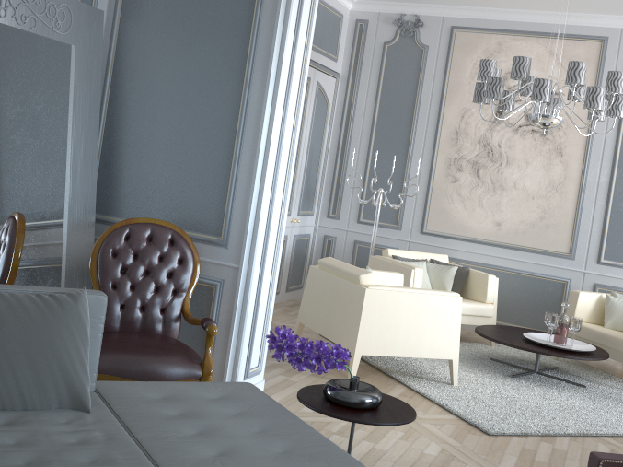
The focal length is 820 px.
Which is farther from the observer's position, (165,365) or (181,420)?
(165,365)

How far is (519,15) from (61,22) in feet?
14.5

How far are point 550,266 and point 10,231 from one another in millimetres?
4721

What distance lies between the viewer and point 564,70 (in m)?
6.78

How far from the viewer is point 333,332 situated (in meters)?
4.93

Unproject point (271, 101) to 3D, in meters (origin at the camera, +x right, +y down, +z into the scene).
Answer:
(-0.19, -0.61, 3.77)

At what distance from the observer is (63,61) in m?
3.72

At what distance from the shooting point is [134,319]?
3652 millimetres

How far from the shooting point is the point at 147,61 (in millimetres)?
3989

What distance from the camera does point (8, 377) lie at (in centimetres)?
228

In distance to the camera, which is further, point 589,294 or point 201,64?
point 589,294

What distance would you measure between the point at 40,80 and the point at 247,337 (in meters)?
1.51

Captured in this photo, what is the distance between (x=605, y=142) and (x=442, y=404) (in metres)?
3.23

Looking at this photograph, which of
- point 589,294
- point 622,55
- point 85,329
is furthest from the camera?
point 622,55

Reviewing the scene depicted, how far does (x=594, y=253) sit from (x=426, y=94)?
1.94m

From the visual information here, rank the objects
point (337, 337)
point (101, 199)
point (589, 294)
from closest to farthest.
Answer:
point (101, 199) → point (337, 337) → point (589, 294)

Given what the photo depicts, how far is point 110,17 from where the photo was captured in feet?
13.3

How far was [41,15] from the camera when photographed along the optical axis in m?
3.52

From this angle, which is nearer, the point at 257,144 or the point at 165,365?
the point at 165,365

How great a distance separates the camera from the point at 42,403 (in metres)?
2.33

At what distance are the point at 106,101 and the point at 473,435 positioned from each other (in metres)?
2.45

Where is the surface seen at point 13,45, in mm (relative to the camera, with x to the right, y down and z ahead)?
(-1270, -798, 3394)

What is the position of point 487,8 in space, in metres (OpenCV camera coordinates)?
(1.50, -1.92, 6.91)
